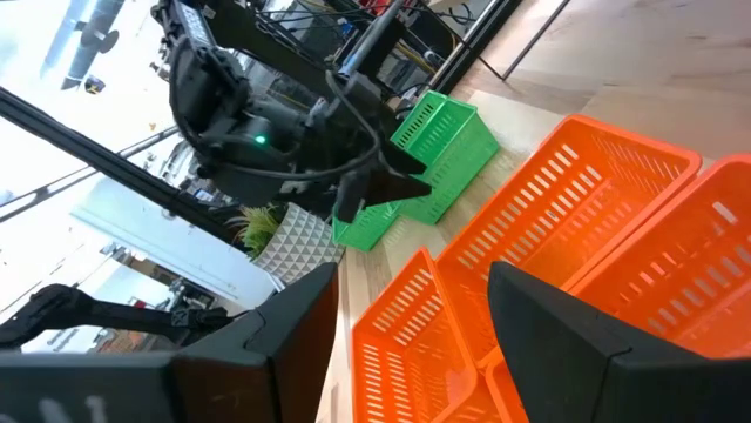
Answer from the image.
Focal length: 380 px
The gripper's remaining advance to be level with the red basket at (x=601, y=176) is 18.5 cm.
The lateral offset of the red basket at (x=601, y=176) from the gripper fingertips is 15.7 cm right.
